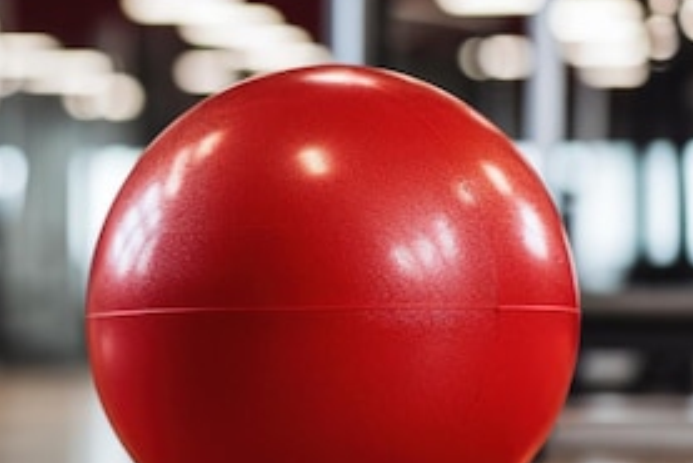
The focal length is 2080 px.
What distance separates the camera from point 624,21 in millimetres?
13958

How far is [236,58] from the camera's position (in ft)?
52.2

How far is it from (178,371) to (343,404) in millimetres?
141

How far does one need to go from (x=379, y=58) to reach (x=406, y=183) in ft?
7.55

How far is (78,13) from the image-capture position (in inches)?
540

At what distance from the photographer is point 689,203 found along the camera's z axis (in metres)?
4.95

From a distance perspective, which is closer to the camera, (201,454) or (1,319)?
(201,454)

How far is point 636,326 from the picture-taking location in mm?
3218

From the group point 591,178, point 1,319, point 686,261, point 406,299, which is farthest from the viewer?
point 1,319

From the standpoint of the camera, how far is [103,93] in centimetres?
1706

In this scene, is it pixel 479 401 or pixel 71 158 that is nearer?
pixel 479 401

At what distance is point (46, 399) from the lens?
760 centimetres

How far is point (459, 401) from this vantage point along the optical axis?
173 centimetres

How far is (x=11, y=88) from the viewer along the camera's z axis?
15.1 meters

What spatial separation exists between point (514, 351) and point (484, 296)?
0.06 meters

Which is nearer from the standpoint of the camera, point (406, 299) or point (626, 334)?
point (406, 299)

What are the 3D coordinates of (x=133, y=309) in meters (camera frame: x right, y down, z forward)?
(-0.18, 0.07, 1.75)

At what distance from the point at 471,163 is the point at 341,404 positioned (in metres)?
0.24

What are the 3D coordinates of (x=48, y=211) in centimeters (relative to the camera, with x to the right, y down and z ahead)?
(-225, -15, 1565)

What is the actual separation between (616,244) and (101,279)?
16.0m

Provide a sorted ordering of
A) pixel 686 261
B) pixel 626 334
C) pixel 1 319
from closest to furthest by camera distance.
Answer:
pixel 626 334, pixel 686 261, pixel 1 319

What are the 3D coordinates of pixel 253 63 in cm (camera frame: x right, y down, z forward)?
(-71, -128, 1588)

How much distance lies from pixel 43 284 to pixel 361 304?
1377 cm
